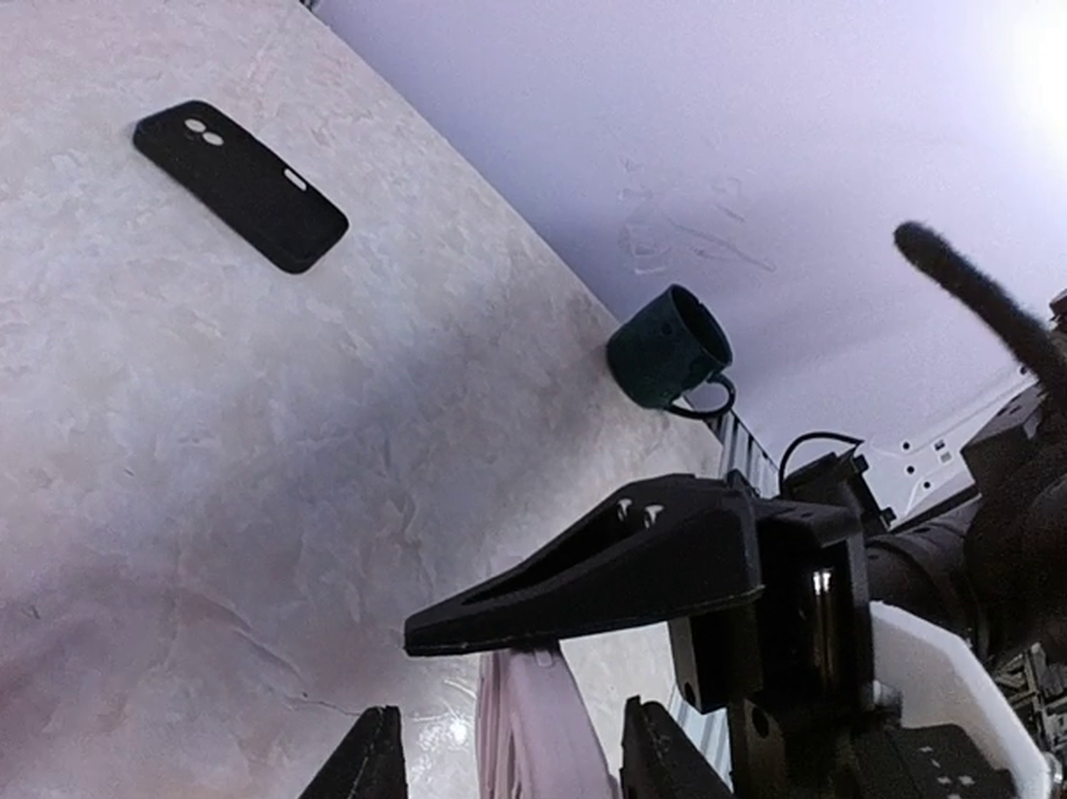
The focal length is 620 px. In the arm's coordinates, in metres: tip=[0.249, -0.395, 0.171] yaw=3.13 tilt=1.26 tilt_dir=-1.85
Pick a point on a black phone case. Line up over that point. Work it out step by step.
Black phone case: pixel (240, 176)
Where the gripper would land: (235, 787)
Error right in the image ≈ -0.092 m
Error up in the image ≈ 0.325 m
Image right, in the arm's axes = (cos(yaw), sin(yaw)) = (cos(3.13), sin(3.13)) = (-1.000, 0.012)
Image up, in the arm's axes = (-sin(yaw), cos(yaw)) = (-0.012, -1.000)
Move = error right × image right + error up × image up = -0.092 × (-1.000, 0.012) + 0.325 × (-0.012, -1.000) = (0.088, -0.326) m
New position = tip + move = (0.249, -0.395) + (0.088, -0.326) = (0.337, -0.721) m
Length of the move = √(0.088² + (-0.326)²) = 0.338 m
Lined up before the move (within 0.02 m)? 0.338 ≥ 0.02, so no
